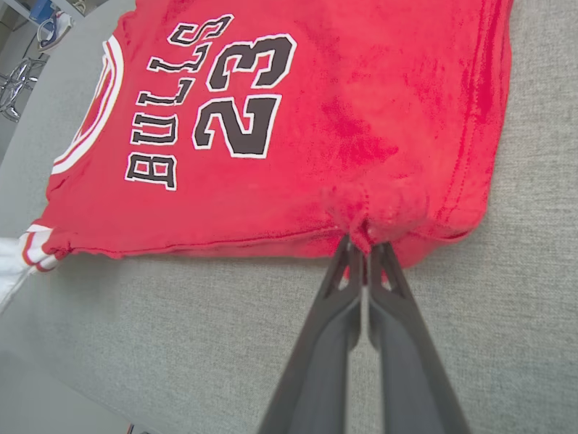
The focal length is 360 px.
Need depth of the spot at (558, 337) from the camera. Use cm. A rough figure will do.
approximately 12 centimeters

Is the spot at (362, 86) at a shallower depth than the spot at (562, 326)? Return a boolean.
false

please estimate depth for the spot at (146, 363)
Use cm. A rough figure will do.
approximately 28 centimeters

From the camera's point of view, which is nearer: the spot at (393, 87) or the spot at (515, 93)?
the spot at (515, 93)

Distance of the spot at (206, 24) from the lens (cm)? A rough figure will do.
approximately 32 centimeters

